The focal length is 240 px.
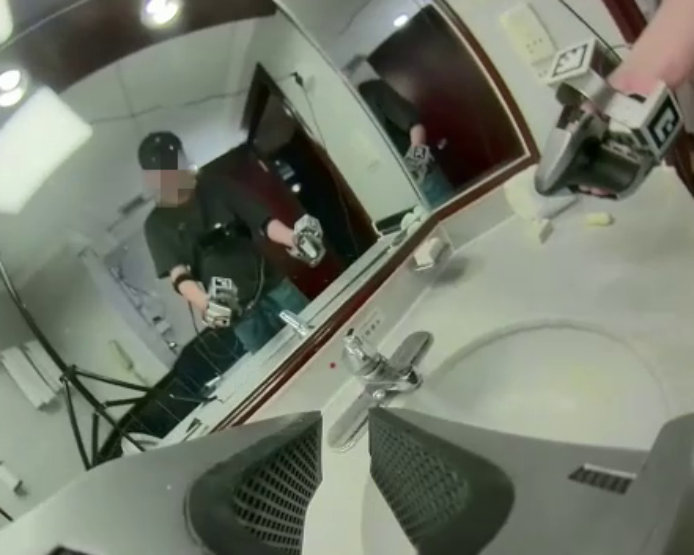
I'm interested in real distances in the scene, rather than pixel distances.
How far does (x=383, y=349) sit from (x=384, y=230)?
0.886 metres

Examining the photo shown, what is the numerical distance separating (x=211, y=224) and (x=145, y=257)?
4.420 feet

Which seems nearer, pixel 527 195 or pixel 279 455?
pixel 279 455

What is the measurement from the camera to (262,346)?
1.052 metres

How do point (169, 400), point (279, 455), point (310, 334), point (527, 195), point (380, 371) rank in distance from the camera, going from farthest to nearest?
point (169, 400) > point (527, 195) > point (310, 334) > point (380, 371) > point (279, 455)

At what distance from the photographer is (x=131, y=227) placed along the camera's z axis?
1.498 metres

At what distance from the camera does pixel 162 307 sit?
1756 millimetres

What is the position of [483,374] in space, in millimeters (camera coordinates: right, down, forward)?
(236, 165, 356)

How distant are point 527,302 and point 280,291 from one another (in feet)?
3.239

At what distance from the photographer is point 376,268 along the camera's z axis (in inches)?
20.36

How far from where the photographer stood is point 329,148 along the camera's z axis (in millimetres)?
1135

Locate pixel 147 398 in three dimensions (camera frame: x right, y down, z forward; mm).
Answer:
(-1381, 818, 1224)

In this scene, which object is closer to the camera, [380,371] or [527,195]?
[380,371]

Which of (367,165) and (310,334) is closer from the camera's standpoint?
(310,334)

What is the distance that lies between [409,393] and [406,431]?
0.310 metres

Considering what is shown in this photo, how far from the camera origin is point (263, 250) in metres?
1.088

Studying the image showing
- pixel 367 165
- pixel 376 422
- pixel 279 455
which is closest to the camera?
pixel 279 455

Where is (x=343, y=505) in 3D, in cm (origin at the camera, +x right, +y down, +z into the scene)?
(-0.3, 29.7, 23.3)

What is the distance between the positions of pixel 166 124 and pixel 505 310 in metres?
2.006

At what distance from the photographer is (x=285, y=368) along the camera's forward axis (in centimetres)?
39.5

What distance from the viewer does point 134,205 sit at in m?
1.502

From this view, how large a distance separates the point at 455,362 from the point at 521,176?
1.726 ft

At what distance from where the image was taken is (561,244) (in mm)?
401
